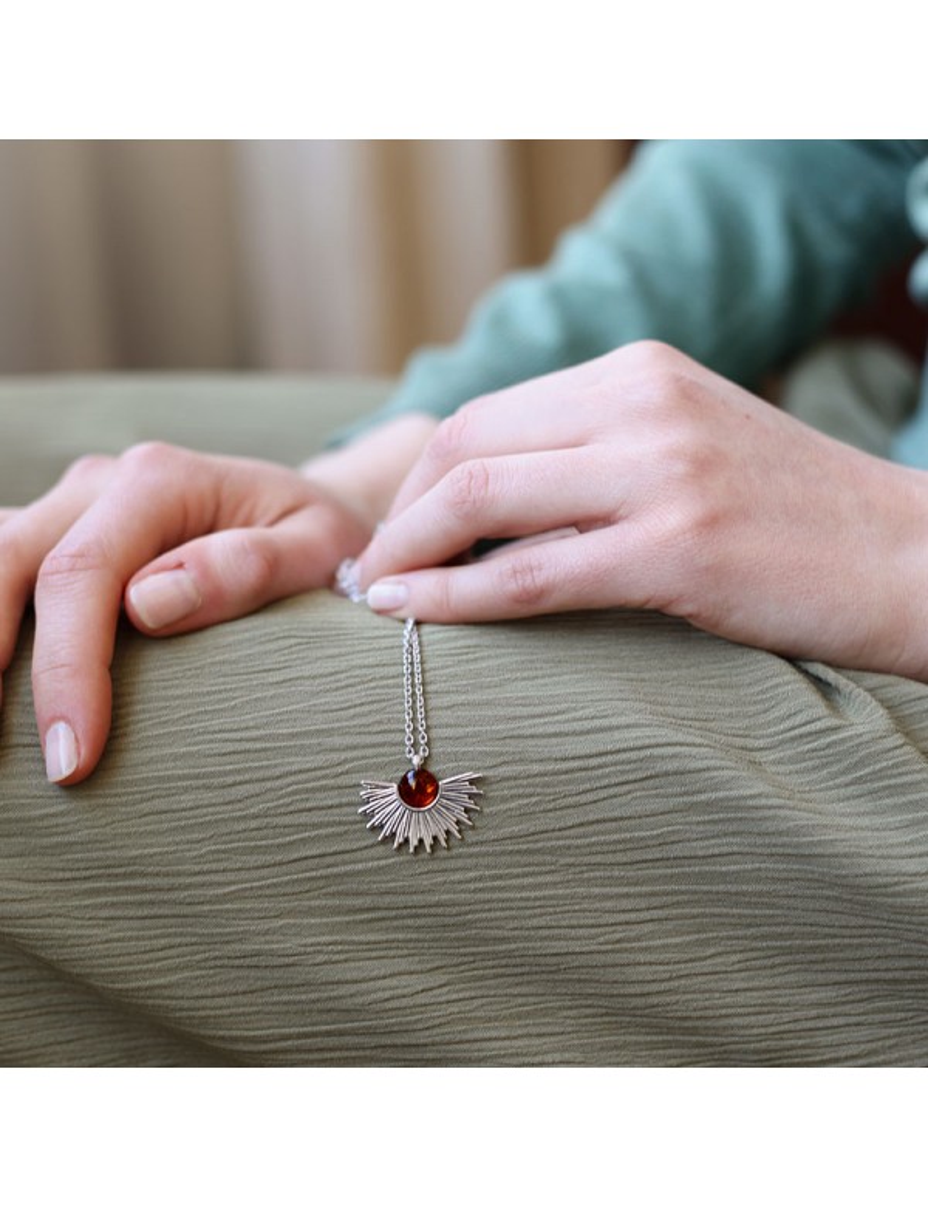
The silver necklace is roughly 1.0 inches across.
